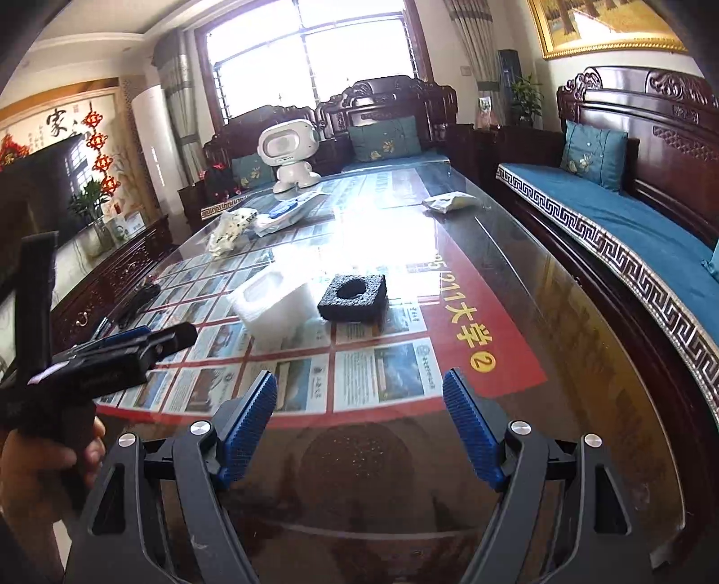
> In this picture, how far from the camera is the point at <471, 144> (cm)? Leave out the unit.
134.3
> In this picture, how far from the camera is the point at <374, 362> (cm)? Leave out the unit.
26.3
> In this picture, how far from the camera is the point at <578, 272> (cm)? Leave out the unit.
70.8
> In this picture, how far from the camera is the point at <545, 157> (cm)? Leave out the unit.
119.1
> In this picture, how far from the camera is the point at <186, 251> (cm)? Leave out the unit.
73.3
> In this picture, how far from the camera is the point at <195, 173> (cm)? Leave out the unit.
209.4
